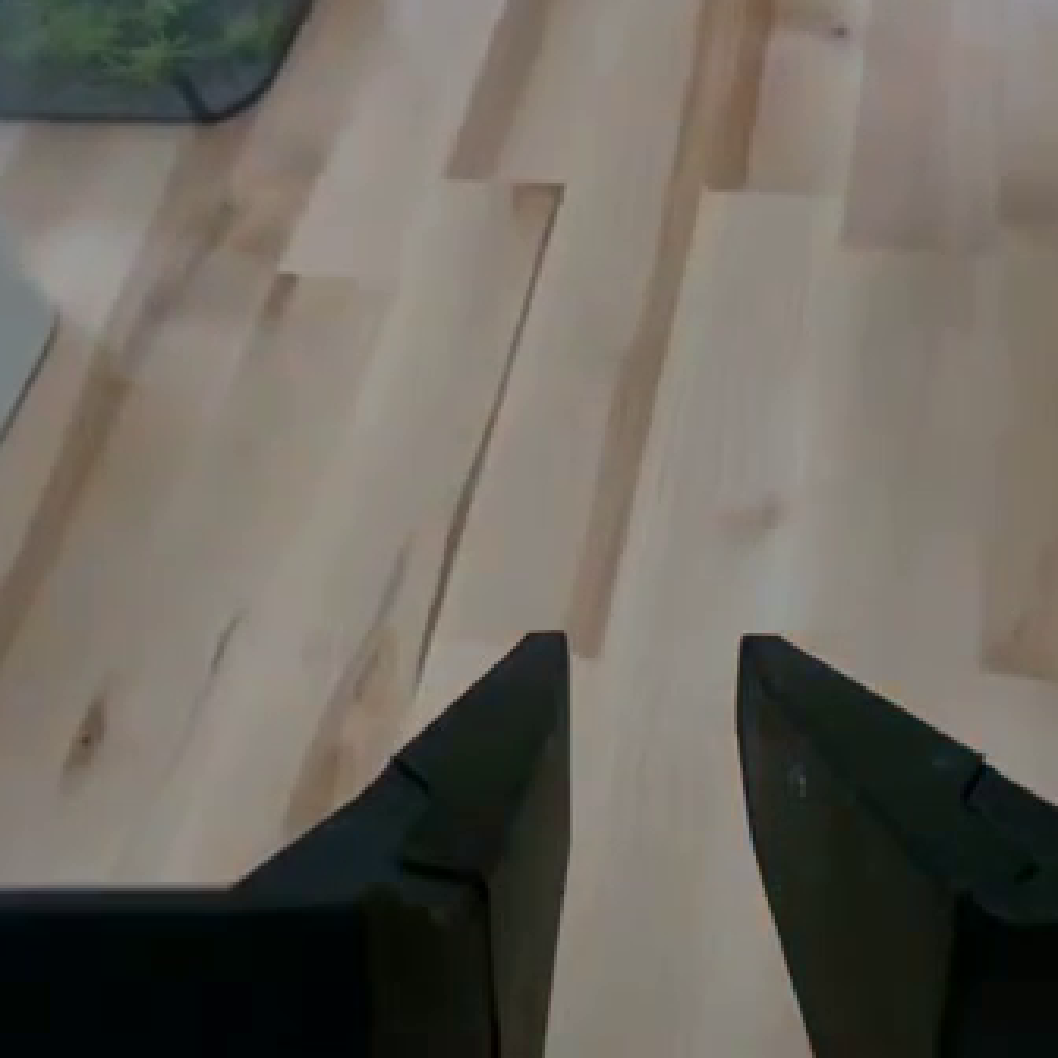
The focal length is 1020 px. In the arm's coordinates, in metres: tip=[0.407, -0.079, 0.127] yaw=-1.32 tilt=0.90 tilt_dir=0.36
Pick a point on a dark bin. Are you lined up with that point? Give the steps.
Dark bin: at (26, 20)
Going straight down, the gripper lands at: (694, 899)
Error right in the picture ≈ -0.208 m
Error up in the picture ≈ 0.283 m
Picture right, in the arm's axes = (cos(yaw), sin(yaw)) = (cos(-1.32), sin(-1.32)) = (0.248, -0.969)
Picture up, in the arm's axes = (-sin(yaw), cos(yaw)) = (0.969, 0.248)
Move = error right · picture right + error up · picture up = -0.208 · (0.248, -0.969) + 0.283 · (0.969, 0.248) = (0.223, 0.272) m
Goal = tip + move = (0.407, -0.079) + (0.223, 0.272) = (0.630, 0.193) m
Length of the move = √(0.223² + 0.272²) = 0.352 m
Lined up (within 0.02 m)? 0.352 ≥ 0.02, so no
